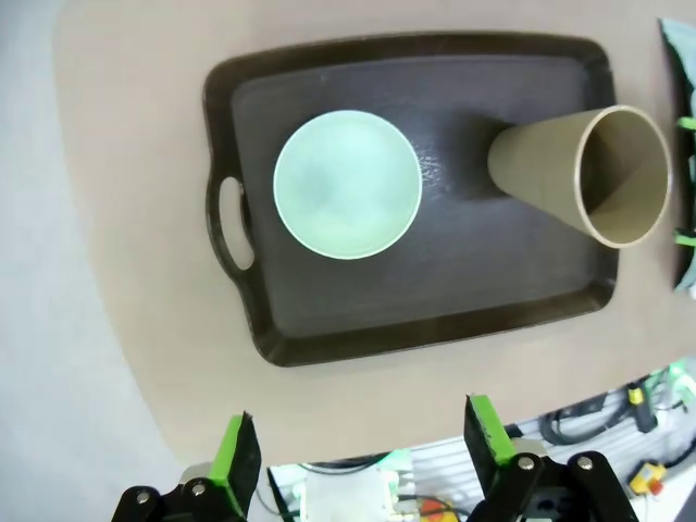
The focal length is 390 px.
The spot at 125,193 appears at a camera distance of 13in.
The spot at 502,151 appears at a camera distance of 13in.
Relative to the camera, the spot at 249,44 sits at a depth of 12in.
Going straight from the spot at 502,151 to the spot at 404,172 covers 4in.
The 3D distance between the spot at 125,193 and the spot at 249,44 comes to 7in.
